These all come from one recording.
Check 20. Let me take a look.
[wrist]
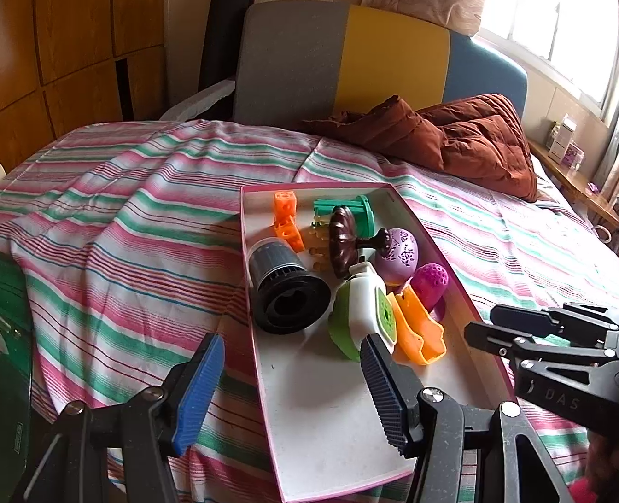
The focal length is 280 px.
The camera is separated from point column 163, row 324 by 21 cm.
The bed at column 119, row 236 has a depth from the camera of 27 cm.
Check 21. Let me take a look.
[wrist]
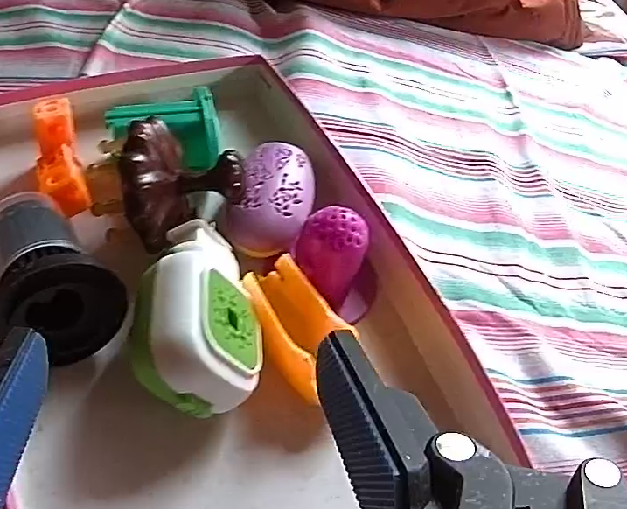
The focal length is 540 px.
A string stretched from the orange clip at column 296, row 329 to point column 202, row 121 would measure 12 cm.
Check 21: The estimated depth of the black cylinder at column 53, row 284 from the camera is 18 cm.
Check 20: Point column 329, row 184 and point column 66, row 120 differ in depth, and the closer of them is point column 329, row 184.
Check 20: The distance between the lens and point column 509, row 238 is 37 cm.
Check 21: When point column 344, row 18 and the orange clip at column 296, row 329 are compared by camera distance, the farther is point column 344, row 18.
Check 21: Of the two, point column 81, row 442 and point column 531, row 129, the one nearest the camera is point column 81, row 442.
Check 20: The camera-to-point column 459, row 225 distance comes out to 37 cm.
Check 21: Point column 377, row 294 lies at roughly 27 cm from the camera.
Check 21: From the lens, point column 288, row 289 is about 23 cm away.
